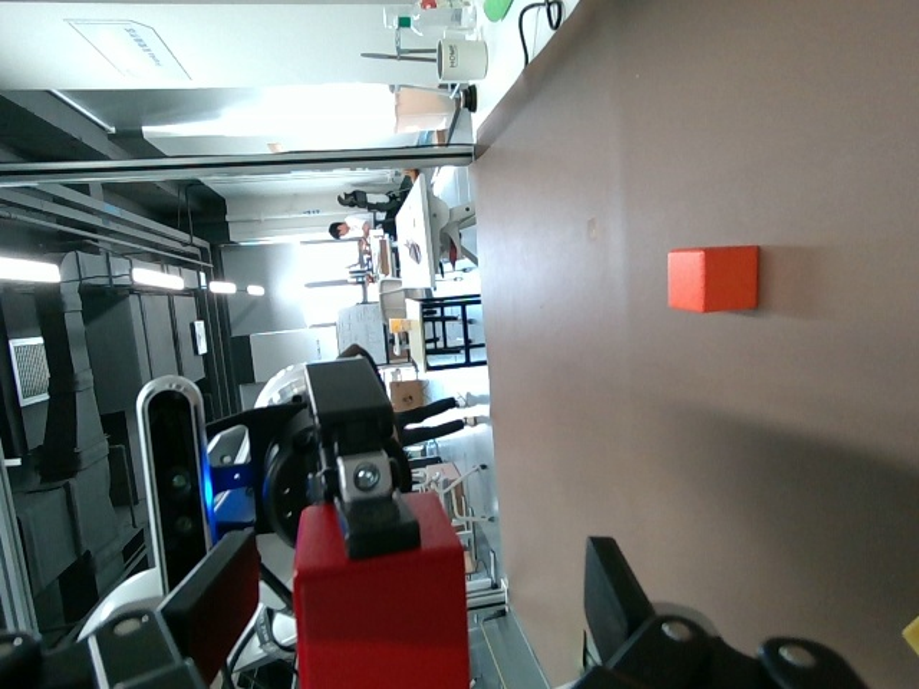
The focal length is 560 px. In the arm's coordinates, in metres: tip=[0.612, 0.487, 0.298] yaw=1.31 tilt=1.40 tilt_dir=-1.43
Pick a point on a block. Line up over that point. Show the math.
Block: at (382, 617)
Spot straight below the gripper: (426, 548)
Gap right in the picture ≈ 0.015 m, after correcting for the viewing angle (in raw pixels, the point is left of the landing spot)
Gap up in the picture ≈ -0.007 m
Picture right, in the arm's axes = (cos(yaw), sin(yaw)) = (cos(1.31), sin(1.31)) = (0.258, 0.966)
Picture up, in the arm's axes = (-sin(yaw), cos(yaw)) = (-0.966, 0.258)
Move = gap right · picture right + gap up · picture up = 0.015 · (0.258, 0.966) + (-0.007) · (-0.966, 0.258) = (0.011, 0.013) m
Target = tip + move = (0.612, 0.487) + (0.011, 0.013) = (0.623, 0.500) m
Distance to move = √(0.011² + 0.013²) = 0.017 m
Lined up to begin with (within 0.02 m)? 0.017 < 0.02, so yes
